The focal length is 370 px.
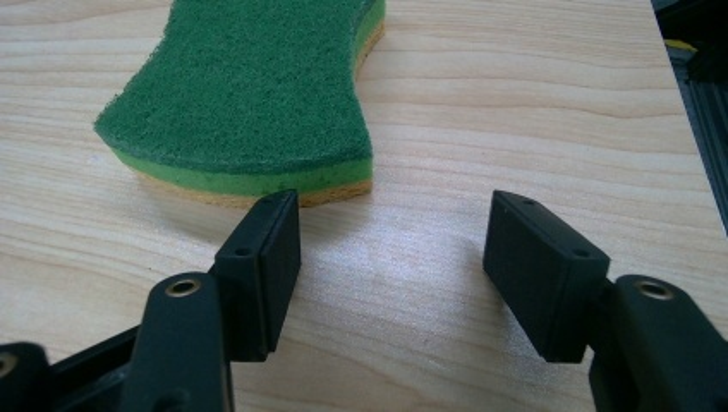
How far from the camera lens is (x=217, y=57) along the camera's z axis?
0.114 metres

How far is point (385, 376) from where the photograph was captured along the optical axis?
3.77 inches

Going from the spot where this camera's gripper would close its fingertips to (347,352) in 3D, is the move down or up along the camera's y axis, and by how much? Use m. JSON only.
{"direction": "down", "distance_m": 0.032}

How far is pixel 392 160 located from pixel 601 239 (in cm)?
7.0

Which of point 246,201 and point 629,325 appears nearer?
point 629,325

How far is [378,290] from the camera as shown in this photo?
10.7 centimetres

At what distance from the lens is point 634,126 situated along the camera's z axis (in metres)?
0.136

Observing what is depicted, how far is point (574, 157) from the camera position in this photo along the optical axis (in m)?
0.130

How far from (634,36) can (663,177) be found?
7.5 centimetres

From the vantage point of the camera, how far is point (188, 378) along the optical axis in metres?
0.045

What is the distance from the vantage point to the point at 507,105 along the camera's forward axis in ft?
0.463

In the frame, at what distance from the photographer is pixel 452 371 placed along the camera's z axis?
0.316ft

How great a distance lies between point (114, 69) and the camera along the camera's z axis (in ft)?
0.486

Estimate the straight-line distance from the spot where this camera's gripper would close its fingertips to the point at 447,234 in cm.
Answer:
1.7

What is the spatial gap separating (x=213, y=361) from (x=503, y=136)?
12.0 cm

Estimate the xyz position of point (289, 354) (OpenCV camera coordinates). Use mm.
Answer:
(-20, 39, 98)

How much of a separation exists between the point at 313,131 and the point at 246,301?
0.051 m

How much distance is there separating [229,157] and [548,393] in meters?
0.102

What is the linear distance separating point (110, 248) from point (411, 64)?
0.411 ft

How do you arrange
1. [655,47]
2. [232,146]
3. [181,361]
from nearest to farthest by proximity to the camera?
[181,361], [232,146], [655,47]

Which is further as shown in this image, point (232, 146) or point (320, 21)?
point (320, 21)

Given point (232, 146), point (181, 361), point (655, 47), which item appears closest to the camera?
point (181, 361)

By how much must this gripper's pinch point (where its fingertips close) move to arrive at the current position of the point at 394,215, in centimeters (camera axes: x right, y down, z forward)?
(0.1, -0.3, 0.6)

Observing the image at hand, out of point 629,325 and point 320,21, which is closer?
point 629,325

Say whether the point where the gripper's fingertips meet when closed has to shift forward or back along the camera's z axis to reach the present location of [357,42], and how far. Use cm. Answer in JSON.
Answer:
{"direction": "forward", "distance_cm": 1.9}

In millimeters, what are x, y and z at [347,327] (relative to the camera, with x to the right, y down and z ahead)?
(-4, 33, 102)

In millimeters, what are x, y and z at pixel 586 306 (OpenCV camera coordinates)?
(41, 18, 68)
